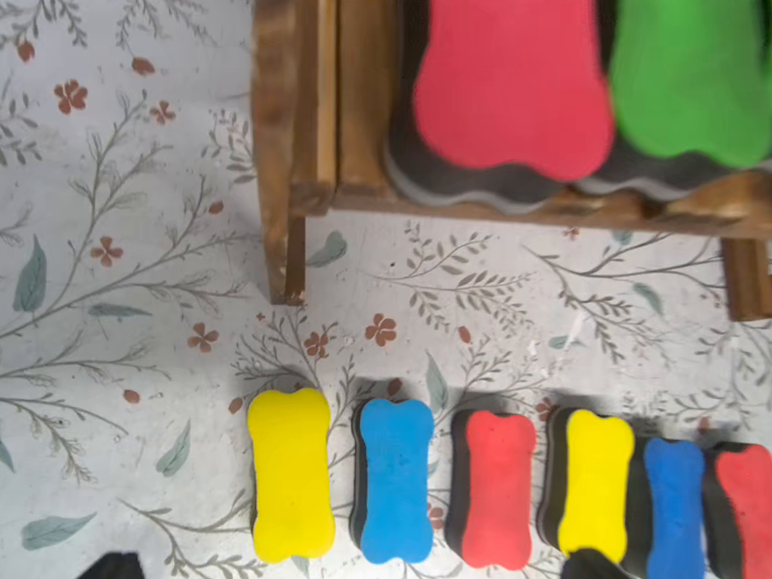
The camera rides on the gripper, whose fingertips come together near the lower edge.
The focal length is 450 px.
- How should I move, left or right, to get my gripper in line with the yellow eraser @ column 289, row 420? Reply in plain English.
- The yellow eraser @ column 289, row 420? left.
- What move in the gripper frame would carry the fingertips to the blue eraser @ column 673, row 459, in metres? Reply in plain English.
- In the tool frame, the offset from the fingertips to the blue eraser @ column 673, row 459 is 0.173 m to the right, 0.081 m down and 0.118 m forward.
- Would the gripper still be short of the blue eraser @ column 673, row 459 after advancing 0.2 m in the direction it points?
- No
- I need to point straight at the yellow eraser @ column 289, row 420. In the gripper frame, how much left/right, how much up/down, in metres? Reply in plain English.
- Move 0.026 m to the left and 0.046 m down.
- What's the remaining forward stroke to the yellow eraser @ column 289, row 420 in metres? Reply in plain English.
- Still 0.104 m.
